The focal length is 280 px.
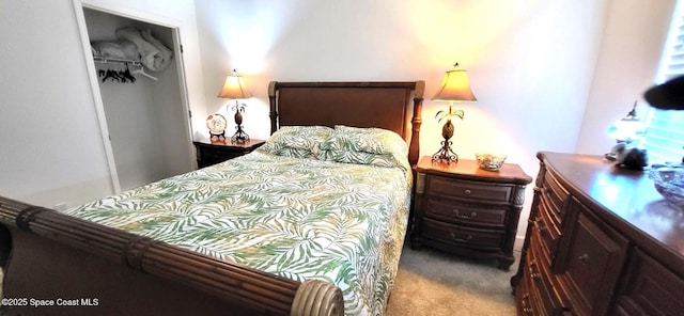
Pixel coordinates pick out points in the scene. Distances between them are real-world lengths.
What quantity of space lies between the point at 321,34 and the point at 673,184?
96.7 inches

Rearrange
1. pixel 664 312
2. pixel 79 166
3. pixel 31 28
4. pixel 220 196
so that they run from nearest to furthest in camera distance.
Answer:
pixel 664 312
pixel 220 196
pixel 31 28
pixel 79 166

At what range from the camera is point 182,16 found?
2.88 metres

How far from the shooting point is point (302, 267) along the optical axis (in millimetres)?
833

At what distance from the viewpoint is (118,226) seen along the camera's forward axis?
3.50ft

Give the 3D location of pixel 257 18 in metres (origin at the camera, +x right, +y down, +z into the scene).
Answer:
(-0.85, -1.40, 2.77)

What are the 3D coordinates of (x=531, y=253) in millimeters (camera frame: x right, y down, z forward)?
(1046, 527, 1517)

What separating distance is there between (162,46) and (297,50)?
1.75 meters

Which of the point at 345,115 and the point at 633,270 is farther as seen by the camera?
the point at 345,115

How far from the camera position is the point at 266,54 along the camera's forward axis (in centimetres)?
284

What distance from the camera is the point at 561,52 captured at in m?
1.99

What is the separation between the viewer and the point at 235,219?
1.15 m

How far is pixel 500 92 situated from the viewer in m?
2.19

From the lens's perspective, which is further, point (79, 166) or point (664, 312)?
point (79, 166)

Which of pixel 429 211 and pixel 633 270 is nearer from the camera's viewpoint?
pixel 633 270

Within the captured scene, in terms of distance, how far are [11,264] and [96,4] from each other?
2173 mm

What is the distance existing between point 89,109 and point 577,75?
3804 mm

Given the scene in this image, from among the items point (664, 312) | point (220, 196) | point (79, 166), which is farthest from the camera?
point (79, 166)

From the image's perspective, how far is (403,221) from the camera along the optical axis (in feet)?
6.13

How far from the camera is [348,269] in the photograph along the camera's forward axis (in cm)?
88

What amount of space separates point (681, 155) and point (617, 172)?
0.33 meters

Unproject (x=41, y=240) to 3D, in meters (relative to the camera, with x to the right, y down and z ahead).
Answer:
(-0.97, 0.27, 0.88)

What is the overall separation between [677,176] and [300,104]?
95.7 inches
